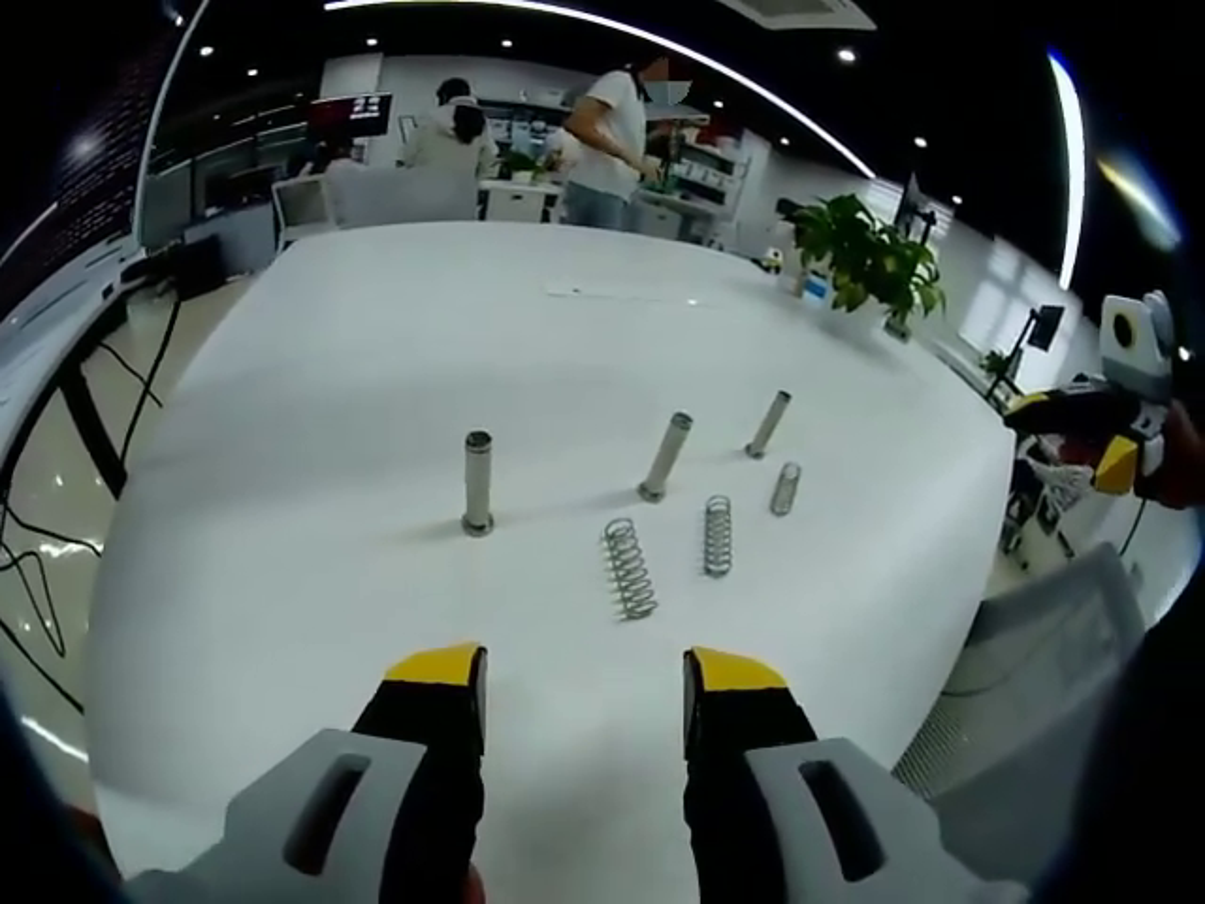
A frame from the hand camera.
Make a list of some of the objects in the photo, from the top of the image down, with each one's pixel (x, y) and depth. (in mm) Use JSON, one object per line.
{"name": "green potted plant", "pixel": [522, 168], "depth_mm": 2738}
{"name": "gray chair", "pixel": [360, 196], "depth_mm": 752}
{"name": "green potted plant", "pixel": [867, 258], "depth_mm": 592}
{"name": "metal pin", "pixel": [652, 488], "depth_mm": 237}
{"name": "metal pin", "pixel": [786, 488], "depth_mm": 266}
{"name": "metal spring", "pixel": [718, 518], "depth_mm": 239}
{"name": "metal pin", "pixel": [477, 518], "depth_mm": 191}
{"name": "metal spring", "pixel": [629, 571], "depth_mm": 200}

